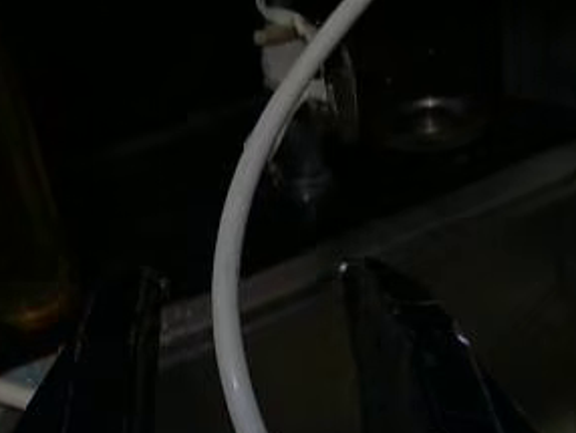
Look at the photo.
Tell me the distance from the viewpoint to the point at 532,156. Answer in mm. About 568 mm.
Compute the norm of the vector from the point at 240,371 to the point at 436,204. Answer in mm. About 256 mm.
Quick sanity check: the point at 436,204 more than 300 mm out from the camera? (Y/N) Y.
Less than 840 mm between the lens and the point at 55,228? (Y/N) Y.
